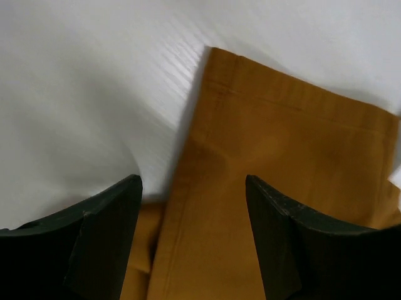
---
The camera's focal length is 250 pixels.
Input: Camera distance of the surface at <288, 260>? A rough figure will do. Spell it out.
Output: Seventy-seven millimetres.
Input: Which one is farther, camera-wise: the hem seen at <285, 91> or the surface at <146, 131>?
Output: The hem seen at <285, 91>.
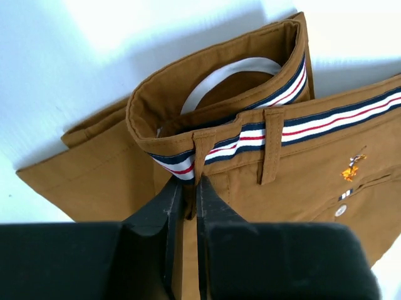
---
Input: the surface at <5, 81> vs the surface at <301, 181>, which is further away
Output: The surface at <301, 181>.
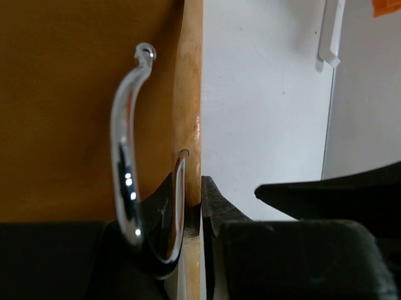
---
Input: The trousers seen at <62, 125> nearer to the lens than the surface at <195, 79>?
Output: No.
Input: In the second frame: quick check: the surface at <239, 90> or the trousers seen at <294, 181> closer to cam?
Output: The surface at <239, 90>.
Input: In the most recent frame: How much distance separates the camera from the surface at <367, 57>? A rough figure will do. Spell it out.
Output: Five hundred ten millimetres.
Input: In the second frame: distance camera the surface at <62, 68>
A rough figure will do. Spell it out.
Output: One hundred forty-six millimetres.
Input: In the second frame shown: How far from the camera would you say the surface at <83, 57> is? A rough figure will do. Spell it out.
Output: One hundred forty-five millimetres.
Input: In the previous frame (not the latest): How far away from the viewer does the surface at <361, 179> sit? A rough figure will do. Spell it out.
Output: Two hundred twenty-nine millimetres.
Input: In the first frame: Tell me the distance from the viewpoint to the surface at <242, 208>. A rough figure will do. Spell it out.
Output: One hundred seventy-eight millimetres.
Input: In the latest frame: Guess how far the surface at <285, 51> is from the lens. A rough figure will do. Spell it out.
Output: Three hundred forty-six millimetres.
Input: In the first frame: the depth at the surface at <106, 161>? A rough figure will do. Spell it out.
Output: One hundred thirty-nine millimetres.
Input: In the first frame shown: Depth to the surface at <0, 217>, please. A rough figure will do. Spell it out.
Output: One hundred thirty-one millimetres.
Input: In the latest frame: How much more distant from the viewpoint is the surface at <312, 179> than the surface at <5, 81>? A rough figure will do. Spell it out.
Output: Three hundred thirty-nine millimetres.
